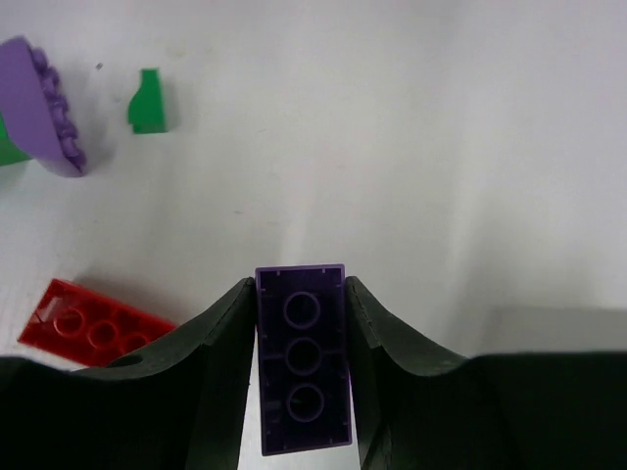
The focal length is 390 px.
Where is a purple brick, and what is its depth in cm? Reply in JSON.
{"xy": [302, 367], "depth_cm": 13.0}
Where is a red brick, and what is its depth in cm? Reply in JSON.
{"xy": [93, 321], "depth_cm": 18.4}
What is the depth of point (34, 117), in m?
0.18
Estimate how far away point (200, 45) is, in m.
0.24
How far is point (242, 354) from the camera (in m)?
0.11
